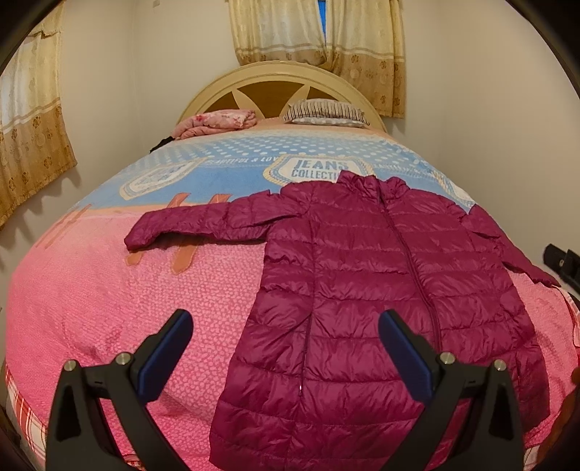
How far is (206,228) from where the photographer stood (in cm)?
36.0

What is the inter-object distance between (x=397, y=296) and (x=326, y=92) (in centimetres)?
180.5

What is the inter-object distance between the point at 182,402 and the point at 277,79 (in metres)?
1.976

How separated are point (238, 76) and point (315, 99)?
680 millimetres

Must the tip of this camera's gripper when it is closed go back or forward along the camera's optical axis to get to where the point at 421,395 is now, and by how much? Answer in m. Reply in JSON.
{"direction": "back", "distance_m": 0.075}

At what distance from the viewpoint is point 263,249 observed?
13.48 inches

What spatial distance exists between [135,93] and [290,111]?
168.0cm

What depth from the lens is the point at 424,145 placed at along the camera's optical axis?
1.639 metres

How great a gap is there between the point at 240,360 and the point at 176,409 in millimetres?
105

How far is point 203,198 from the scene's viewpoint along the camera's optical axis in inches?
19.92

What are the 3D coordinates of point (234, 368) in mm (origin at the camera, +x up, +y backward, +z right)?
(-124, -198, -50)

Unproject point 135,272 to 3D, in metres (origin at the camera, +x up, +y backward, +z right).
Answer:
(-0.043, -0.309, -0.248)

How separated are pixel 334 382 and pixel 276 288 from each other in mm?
128

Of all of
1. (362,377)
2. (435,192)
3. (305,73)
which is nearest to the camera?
(362,377)

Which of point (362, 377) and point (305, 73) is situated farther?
point (305, 73)

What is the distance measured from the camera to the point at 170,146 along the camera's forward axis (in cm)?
115.1

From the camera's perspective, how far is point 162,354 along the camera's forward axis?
0.234 ft

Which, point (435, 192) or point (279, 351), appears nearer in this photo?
point (279, 351)

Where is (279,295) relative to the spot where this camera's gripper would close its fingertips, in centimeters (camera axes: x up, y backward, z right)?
(-2.3, -12.3, -0.5)

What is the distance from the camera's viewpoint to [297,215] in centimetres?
36.7

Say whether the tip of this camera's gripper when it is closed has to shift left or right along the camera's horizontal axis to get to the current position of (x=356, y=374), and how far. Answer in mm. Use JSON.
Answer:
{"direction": "right", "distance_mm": 72}

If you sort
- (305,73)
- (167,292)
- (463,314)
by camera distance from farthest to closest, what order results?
(305,73)
(167,292)
(463,314)

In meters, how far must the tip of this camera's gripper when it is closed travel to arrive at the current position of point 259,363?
0.109

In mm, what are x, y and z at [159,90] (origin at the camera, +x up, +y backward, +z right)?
(1520, -1500, -1207)

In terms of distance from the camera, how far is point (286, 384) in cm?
18.5

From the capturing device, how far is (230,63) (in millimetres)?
1382
